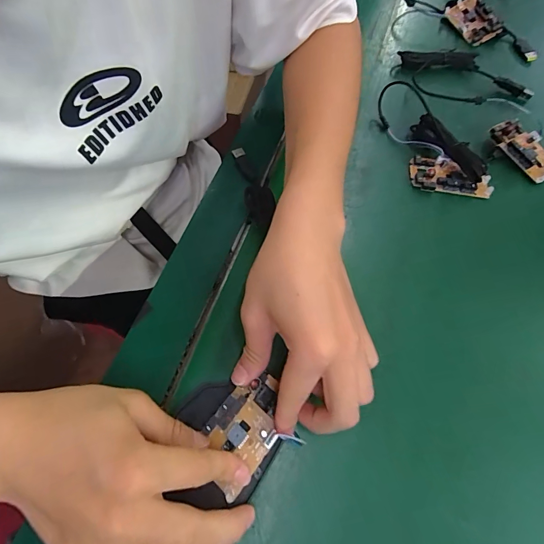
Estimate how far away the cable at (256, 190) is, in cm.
37.9
